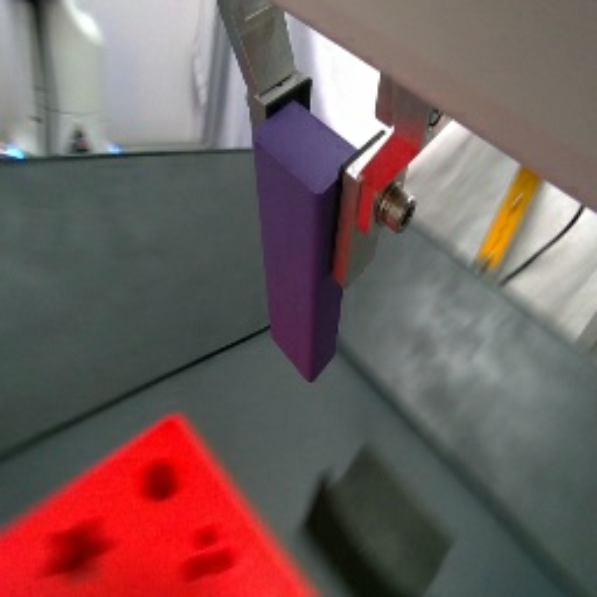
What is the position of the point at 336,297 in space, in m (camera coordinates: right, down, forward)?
(0.019, -0.001, 0.156)

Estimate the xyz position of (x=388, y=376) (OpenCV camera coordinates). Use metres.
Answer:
(0.147, 0.086, 0.554)

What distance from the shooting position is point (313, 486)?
421mm

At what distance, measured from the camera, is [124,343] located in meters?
0.42

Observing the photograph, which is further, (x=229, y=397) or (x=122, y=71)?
(x=122, y=71)

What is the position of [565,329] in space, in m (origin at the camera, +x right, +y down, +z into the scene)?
(0.440, 0.035, 0.581)

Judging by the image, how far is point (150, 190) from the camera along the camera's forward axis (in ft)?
1.50

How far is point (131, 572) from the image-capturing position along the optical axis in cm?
26.9

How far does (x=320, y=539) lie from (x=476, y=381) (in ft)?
0.97

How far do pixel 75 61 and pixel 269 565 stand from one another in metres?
0.54

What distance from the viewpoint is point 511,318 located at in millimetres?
529

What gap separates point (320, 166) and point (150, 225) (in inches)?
15.32

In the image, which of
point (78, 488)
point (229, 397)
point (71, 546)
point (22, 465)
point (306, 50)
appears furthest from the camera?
point (306, 50)

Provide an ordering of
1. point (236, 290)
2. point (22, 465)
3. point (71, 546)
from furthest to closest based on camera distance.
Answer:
point (236, 290), point (22, 465), point (71, 546)

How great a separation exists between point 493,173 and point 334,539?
51.5 centimetres

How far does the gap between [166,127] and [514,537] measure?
1035 millimetres

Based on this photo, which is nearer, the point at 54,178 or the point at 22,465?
the point at 22,465

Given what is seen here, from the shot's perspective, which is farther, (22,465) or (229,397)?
(229,397)

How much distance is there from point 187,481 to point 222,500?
0.111 feet

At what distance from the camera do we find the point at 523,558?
437 millimetres

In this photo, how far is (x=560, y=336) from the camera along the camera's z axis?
0.51m

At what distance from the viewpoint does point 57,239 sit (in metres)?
0.38

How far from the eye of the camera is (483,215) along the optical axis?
0.64m
